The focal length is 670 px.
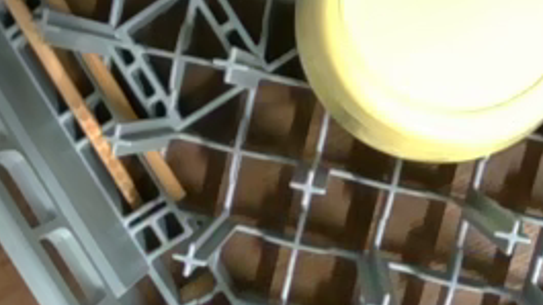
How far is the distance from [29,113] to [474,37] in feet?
0.666

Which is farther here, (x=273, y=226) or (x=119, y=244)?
(x=273, y=226)

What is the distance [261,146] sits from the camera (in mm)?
341

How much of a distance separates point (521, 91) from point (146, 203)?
18.9 centimetres

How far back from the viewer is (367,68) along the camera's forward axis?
9.41 inches

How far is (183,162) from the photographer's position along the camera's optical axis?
344mm

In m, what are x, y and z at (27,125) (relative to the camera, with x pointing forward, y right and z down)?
(0.301, -0.113, -0.012)

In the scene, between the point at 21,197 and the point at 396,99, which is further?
the point at 21,197

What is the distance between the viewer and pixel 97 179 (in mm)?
335

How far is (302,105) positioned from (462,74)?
11.4 cm

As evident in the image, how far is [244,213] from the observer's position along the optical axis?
0.346 m

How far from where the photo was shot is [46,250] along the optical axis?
28.3 centimetres

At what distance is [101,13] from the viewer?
1.113ft

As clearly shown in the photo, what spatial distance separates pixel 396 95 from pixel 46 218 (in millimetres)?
154

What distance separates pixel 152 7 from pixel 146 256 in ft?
0.409

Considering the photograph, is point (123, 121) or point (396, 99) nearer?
point (396, 99)

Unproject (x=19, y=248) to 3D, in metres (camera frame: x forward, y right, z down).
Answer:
(0.253, -0.098, 0.037)

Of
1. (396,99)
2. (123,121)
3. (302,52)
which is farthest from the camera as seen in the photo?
(123,121)

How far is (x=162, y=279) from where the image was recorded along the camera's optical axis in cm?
33.4

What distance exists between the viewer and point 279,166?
0.342 metres

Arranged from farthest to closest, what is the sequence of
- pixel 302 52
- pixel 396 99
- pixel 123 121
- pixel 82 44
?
pixel 123 121
pixel 82 44
pixel 302 52
pixel 396 99

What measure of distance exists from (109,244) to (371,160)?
5.25 inches

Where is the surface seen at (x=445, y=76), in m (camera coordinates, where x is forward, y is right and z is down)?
(0.237, 0.061, -0.027)
